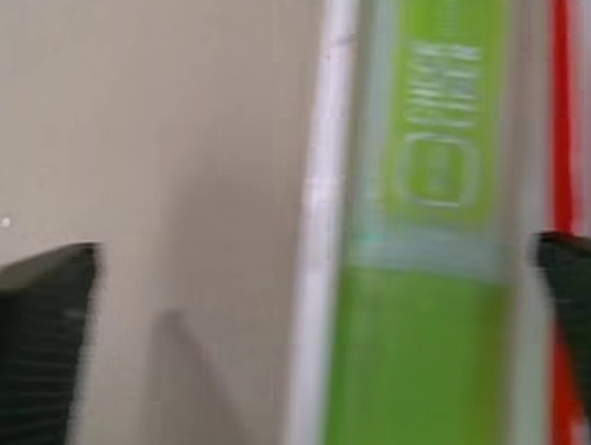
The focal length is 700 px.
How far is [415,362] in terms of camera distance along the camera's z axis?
0.361 ft

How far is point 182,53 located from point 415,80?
4.5cm

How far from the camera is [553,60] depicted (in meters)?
0.121

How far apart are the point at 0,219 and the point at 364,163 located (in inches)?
2.62

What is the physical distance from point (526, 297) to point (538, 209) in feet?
0.050

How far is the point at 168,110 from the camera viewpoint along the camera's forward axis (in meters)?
0.130

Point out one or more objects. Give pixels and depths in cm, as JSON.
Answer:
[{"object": "highlighter", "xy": [436, 168], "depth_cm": 11.7}]

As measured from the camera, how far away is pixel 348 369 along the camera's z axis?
0.362 ft

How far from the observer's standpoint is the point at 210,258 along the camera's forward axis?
0.402 feet

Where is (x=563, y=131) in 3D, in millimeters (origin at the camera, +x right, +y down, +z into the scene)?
(45, -15, 117)

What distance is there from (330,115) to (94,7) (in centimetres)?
5.4

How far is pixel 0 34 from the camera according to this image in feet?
0.442

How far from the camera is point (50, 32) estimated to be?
0.135 meters

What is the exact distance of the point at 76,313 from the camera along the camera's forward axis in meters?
0.092

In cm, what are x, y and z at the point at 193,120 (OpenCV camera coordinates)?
(-1.9, -1.9, 12.9)
